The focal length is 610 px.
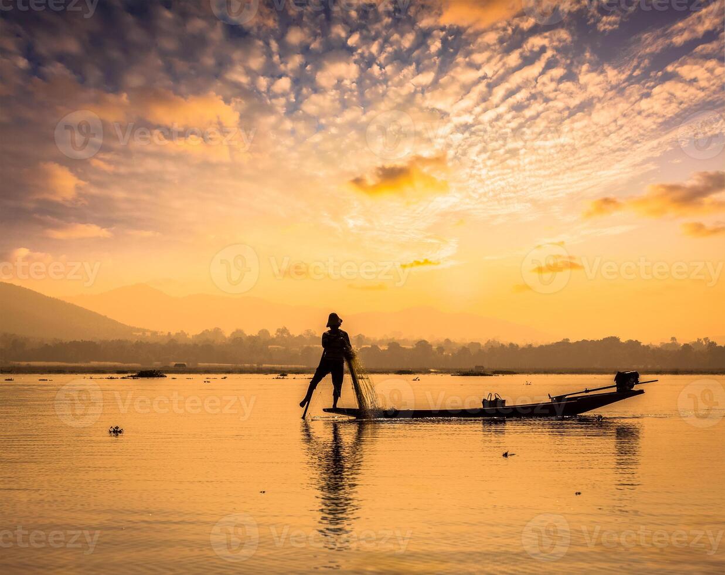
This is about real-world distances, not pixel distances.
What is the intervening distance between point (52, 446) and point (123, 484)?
40.6 ft

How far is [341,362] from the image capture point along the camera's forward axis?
3831cm

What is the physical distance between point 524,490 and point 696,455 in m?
13.0

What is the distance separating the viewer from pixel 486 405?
1790 inches

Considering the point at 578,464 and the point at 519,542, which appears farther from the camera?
the point at 578,464

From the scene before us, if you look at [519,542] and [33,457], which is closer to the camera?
[519,542]

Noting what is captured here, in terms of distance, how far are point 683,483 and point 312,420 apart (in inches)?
1127

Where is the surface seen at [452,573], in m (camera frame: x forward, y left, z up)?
(11.16, -1.64, -5.20)

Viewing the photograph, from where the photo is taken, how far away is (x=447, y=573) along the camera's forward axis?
11.2m

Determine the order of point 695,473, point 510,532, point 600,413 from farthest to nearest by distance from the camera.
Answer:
point 600,413, point 695,473, point 510,532

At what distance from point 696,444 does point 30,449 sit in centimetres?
3276

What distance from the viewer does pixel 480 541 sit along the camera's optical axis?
1322 cm

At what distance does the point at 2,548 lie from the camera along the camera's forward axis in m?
12.7

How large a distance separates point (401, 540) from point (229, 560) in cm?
365

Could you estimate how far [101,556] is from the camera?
39.9ft

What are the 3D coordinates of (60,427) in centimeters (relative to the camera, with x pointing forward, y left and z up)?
(4028, 1982, -918)

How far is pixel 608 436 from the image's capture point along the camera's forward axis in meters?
34.5

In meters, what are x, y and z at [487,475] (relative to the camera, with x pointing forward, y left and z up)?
(21.47, -4.37, -6.57)

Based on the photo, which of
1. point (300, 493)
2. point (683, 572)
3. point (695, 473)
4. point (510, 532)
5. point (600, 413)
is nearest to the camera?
point (683, 572)

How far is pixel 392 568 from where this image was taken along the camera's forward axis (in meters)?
11.3

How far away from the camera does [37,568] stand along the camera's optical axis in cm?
1146

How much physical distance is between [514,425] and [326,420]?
13261mm
